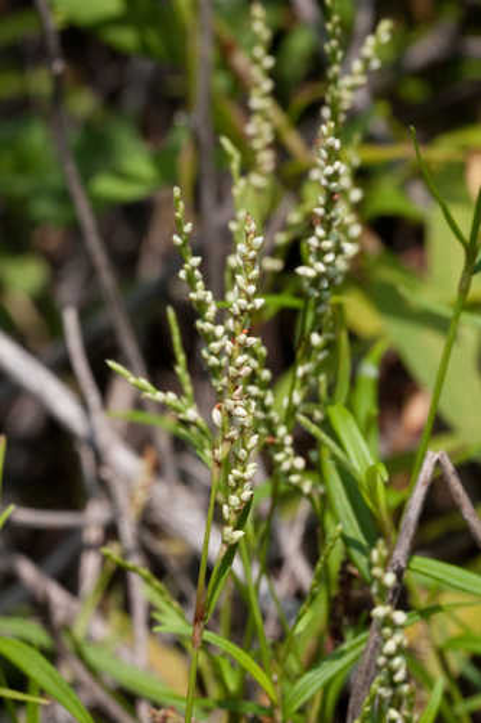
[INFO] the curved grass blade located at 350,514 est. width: 0.6 cm.
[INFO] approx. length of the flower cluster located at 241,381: 5.2 cm.
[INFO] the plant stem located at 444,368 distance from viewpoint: 21.0 cm.
